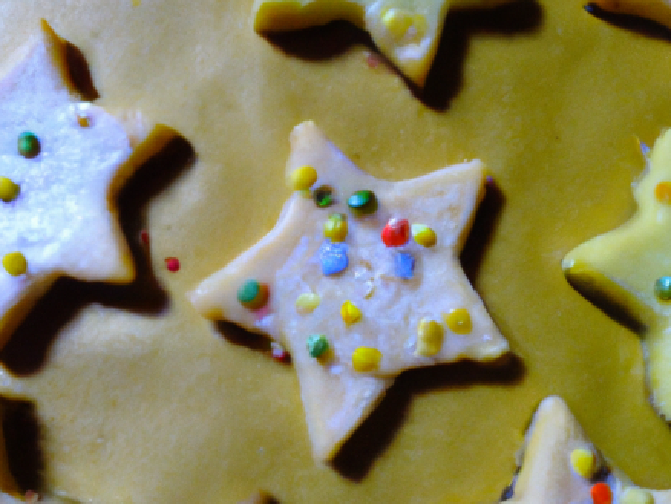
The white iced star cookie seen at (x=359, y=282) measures 0.058 metres across.
